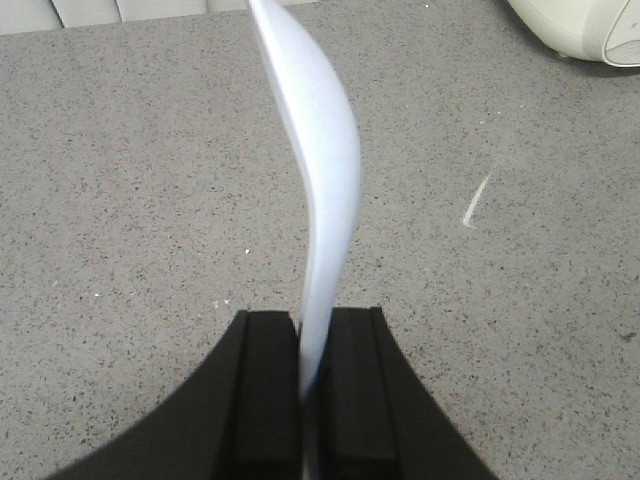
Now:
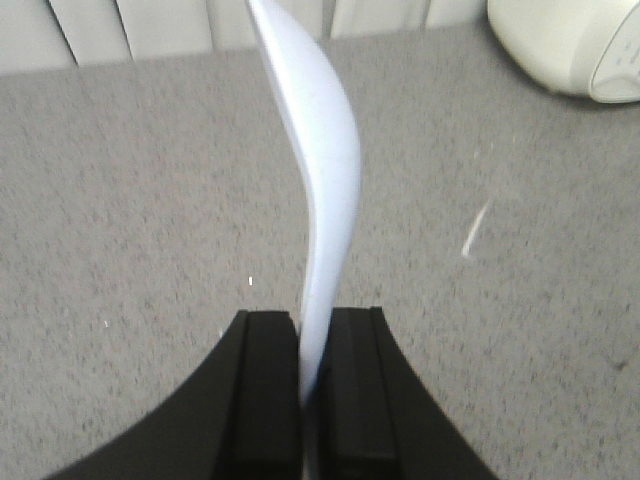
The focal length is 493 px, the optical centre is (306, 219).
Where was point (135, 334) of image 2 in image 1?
[127, 306]
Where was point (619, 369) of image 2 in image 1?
[627, 340]
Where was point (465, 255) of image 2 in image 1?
[470, 225]
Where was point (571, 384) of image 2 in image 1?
[578, 357]
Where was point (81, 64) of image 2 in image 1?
[67, 26]
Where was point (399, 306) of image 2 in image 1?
[401, 278]
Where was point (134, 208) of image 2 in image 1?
[125, 176]
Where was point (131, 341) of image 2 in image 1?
[123, 313]
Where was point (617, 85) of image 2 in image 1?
[630, 48]
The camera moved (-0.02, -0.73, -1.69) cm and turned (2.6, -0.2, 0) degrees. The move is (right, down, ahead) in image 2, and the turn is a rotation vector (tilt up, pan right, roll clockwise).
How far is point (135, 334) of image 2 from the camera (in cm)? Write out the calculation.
Same point in image 1: (127, 306)
Lens distortion: small
With the camera's turn undone = (127, 306) rotated by (-2.6, 0.2, 0) degrees = (127, 329)
Parallax in x = 127 - 135 = -8 px, too small to triangulate
Depth by eye ~ 38.3 cm
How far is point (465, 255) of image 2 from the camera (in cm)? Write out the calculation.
Same point in image 1: (470, 225)
Lens distortion: small
With the camera's turn undone = (470, 225) rotated by (-2.6, 0.2, 0) degrees = (472, 247)
Parallax in y = 247 - 255 = -8 px, too small to triangulate
Depth by eye ~ 43.3 cm
